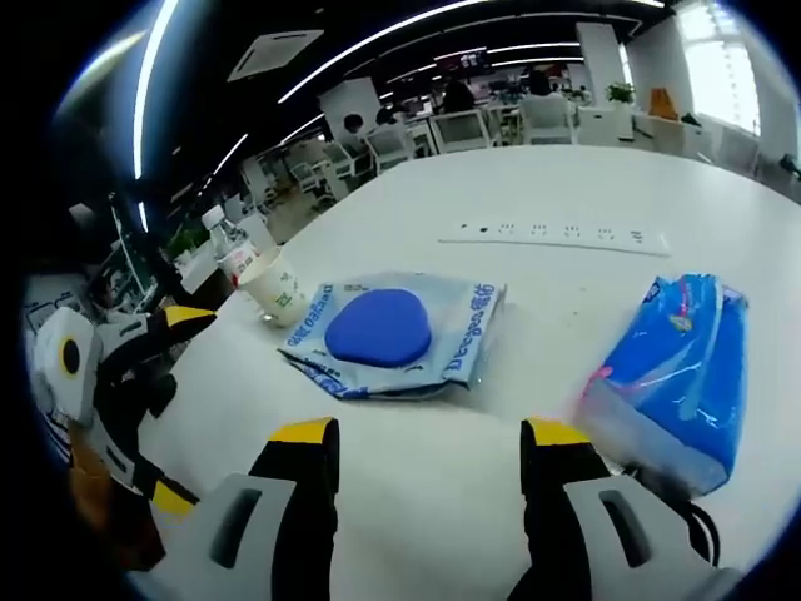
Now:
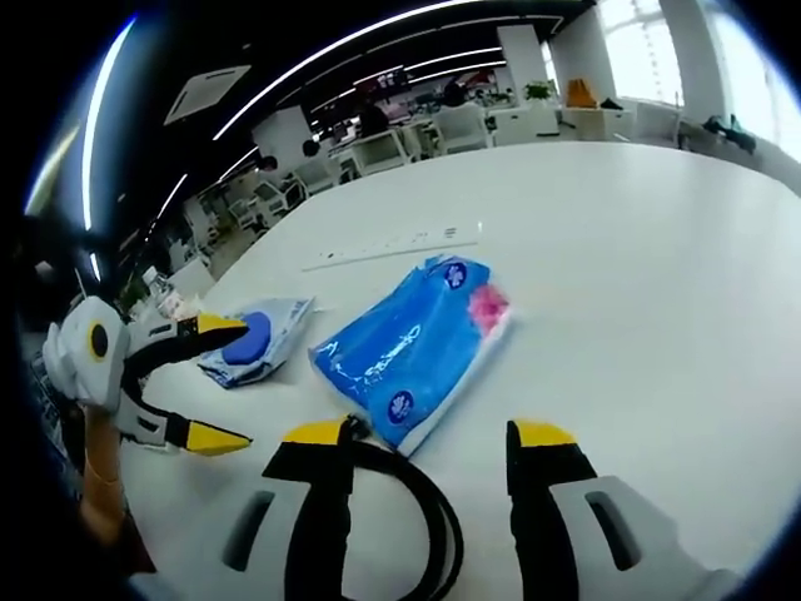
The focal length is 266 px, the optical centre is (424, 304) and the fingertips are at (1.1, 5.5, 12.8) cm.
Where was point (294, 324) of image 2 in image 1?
[488, 320]
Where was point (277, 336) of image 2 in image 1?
[460, 335]
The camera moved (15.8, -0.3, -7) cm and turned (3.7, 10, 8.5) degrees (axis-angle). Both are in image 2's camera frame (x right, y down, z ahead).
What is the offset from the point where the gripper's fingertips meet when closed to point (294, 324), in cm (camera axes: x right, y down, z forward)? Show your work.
Same point in image 1: (488, 320)
Lens distortion: too large to triangulate
Estimated depth ≈ 26.8 cm
Right of the camera ≈ -14.3 cm
Down from the camera ≈ 2.3 cm
From the fingertips = (right, down, depth) - fingertips = (-14.3, 2.3, 26.8) - (1.1, 5.5, 12.8) = (-15.4, -3.2, 14.0) cm
If I closed now, would that point be between the fingertips? no
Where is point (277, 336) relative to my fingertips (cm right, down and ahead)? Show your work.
Same point in image 1: (460, 335)
Lens distortion: too large to triangulate
Estimated depth ≈ 26.4 cm
Right of the camera ≈ -16.5 cm
Down from the camera ≈ 3.6 cm
From the fingertips = (right, down, depth) - fingertips = (-16.5, 3.6, 26.4) - (1.1, 5.5, 12.8) = (-17.6, -1.9, 13.6) cm
If I closed now, would that point be between the fingertips? no
